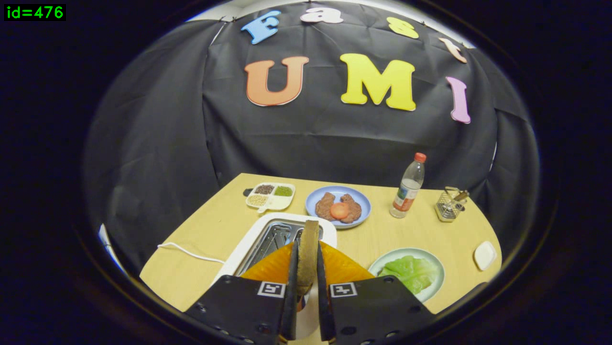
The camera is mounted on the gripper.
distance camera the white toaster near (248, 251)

roughly 5.6 inches

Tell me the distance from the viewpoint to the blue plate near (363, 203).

roughly 18.8 inches

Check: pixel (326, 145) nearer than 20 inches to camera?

no

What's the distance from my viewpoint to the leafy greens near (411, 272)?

roughly 7.9 inches

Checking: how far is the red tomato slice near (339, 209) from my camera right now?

roughly 17.2 inches

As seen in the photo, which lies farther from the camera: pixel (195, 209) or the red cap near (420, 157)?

pixel (195, 209)

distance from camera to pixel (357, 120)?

roughly 24.4 inches

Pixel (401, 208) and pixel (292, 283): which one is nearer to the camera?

pixel (292, 283)

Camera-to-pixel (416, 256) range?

roughly 9.8 inches

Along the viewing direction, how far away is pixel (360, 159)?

roughly 27.0 inches

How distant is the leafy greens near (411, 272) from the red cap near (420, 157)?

roughly 12.8 inches

